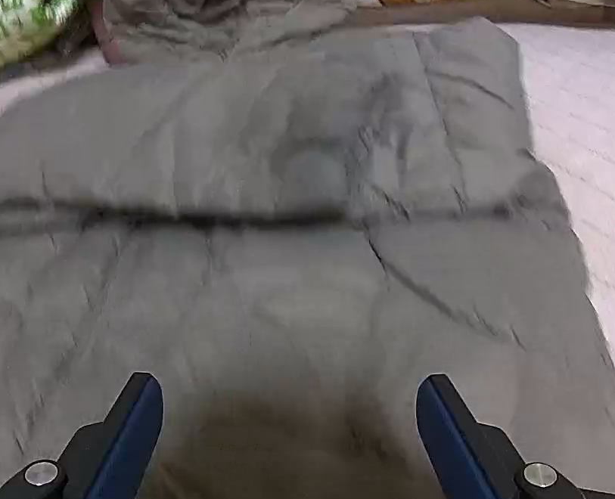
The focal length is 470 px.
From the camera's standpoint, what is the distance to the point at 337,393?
186mm

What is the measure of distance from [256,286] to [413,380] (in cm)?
9.2

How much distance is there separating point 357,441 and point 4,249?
279mm

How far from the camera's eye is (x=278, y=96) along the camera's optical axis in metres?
0.27

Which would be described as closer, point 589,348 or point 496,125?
point 589,348

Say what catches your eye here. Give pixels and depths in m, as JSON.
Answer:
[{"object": "grey padded hooded coat", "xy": [267, 190], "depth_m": 0.241}]

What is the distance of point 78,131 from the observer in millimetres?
290

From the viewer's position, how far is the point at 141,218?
0.28 m

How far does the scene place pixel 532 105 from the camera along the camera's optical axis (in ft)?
1.12

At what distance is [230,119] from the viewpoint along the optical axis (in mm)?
268

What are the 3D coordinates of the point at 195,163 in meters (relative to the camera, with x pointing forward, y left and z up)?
(0.260, 0.064, 0.050)

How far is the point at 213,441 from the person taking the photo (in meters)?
0.18

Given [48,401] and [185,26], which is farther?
[185,26]

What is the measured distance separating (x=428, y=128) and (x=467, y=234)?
0.246 ft

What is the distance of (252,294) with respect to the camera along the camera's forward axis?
228 millimetres

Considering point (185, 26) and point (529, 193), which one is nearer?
point (529, 193)

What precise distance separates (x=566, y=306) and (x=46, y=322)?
0.28m

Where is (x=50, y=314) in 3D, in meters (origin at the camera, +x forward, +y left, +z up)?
(0.246, 0.154, -0.039)
